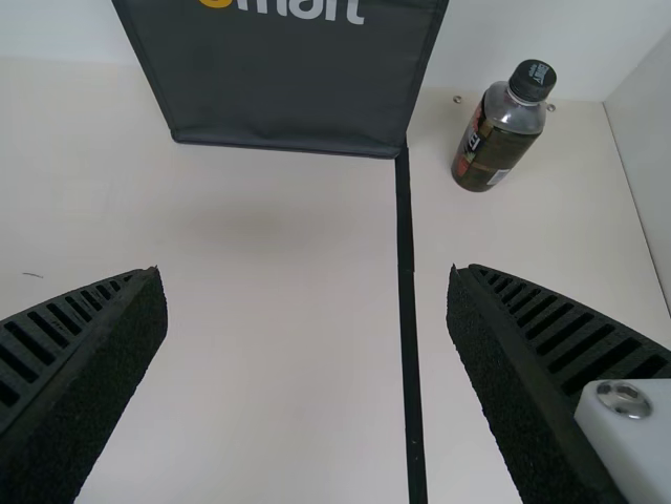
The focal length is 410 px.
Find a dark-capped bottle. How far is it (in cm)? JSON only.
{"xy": [501, 131], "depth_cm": 43.1}
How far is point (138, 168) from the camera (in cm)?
50.9
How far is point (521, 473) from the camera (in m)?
0.072
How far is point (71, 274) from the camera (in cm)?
44.5
